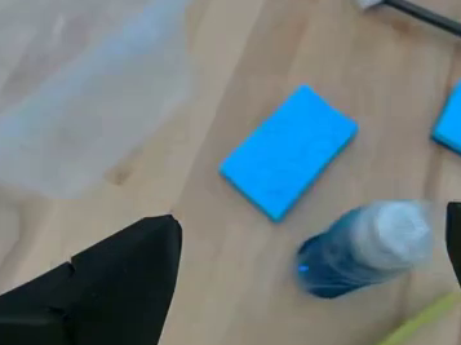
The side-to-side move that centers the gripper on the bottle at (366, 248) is 0.030 meters right.
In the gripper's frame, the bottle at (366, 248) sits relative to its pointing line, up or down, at 0.046 meters down.
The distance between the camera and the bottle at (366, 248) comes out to 0.178 meters.
